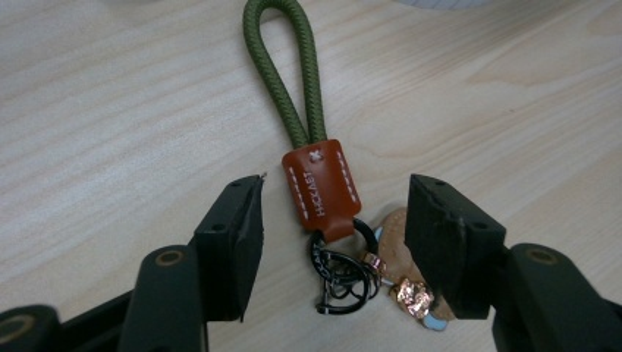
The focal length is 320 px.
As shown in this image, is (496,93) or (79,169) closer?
(79,169)

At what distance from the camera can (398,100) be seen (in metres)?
0.149

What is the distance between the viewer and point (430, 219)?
0.086 m

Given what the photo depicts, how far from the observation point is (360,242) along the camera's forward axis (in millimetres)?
138

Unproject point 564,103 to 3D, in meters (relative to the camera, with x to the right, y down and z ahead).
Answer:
(0.139, -0.040, 0.173)

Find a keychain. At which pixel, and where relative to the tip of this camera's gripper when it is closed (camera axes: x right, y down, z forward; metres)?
[320, 185], offset (-0.006, -0.004, 0.012)

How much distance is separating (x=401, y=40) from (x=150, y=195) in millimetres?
131

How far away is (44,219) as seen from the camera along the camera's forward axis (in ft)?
0.371

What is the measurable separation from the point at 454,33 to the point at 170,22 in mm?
133

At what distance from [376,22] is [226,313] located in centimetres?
13.8

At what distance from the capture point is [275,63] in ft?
0.447

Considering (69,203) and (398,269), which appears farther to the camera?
(398,269)

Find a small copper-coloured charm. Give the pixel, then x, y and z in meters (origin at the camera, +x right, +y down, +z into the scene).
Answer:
[411, 294], at (0.044, 0.052, 0.140)

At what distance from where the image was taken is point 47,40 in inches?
4.61

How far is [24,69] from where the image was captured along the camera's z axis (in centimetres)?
11.5

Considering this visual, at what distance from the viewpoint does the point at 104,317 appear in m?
0.063

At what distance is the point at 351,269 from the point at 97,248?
97 mm

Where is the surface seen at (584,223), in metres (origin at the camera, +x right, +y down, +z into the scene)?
(0.148, 0.026, 0.171)

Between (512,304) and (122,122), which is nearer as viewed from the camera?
(512,304)
